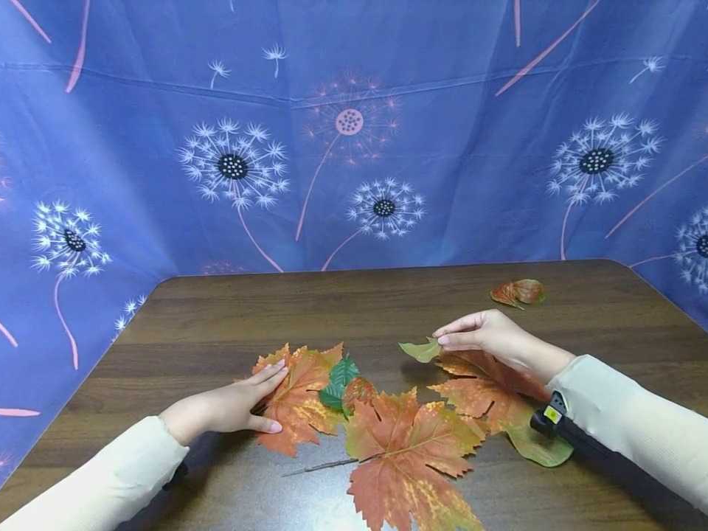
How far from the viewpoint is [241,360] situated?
1.821 ft

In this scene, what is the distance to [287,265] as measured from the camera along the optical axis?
2.458ft

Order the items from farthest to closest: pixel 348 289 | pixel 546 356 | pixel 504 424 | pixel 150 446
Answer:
pixel 348 289 → pixel 504 424 → pixel 546 356 → pixel 150 446

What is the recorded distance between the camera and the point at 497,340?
42.6cm

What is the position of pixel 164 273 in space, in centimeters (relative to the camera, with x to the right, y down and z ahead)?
(-41.9, 2.0, 73.9)

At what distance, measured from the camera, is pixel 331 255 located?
2.408 feet

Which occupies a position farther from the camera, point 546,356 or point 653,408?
point 546,356

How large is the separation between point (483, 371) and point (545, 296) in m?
0.26

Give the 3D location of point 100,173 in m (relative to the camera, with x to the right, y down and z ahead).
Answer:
(-0.420, -0.168, 0.550)

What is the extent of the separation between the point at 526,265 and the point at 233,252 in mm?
643

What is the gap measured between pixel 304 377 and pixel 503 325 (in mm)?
294

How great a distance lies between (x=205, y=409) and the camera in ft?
1.25

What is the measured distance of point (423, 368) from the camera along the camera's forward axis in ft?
1.76

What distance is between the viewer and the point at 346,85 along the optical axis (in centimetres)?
48.4

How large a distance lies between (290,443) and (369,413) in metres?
0.11

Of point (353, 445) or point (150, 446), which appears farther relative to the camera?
point (353, 445)

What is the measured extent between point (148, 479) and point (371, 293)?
0.48 m

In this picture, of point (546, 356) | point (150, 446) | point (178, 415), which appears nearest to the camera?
point (150, 446)

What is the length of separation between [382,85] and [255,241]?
0.39 m

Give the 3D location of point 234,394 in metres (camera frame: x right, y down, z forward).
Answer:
(-0.151, 0.180, 0.427)

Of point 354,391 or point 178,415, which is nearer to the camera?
point 178,415

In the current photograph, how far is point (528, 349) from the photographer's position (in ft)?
1.34

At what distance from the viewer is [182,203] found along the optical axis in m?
0.62
